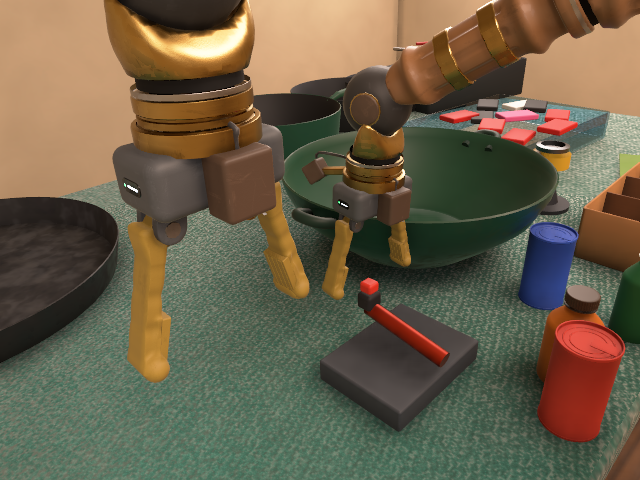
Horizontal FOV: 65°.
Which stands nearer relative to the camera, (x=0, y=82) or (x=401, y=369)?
(x=401, y=369)

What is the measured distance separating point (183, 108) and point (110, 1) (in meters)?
0.05

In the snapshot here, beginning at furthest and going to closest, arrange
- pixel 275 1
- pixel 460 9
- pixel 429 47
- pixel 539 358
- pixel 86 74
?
pixel 460 9 > pixel 275 1 > pixel 86 74 > pixel 539 358 > pixel 429 47

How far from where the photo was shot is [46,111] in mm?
1739

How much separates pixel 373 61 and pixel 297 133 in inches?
72.22

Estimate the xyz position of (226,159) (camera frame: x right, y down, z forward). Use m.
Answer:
(-0.046, -0.039, 0.246)

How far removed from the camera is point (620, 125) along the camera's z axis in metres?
1.50

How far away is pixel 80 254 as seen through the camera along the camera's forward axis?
2.968 ft

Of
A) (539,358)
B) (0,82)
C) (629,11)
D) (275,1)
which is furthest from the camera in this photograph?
(275,1)

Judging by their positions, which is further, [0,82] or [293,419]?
[0,82]

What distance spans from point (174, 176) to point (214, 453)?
37.4 cm

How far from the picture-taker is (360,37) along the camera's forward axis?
8.887 ft

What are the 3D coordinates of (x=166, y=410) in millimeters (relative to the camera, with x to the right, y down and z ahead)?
(-176, 195, 578)

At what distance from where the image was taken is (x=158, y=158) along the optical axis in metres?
0.25

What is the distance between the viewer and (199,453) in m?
0.53

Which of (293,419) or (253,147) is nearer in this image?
(253,147)

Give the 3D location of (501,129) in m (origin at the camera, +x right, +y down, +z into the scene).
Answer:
(0.428, -0.260, 1.191)

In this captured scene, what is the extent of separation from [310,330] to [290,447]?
194 mm

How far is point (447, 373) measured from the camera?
0.58 meters

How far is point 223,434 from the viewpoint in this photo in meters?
0.55

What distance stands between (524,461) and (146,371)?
0.40 meters

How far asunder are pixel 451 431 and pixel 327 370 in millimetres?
151

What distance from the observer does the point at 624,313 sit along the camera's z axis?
0.64 m
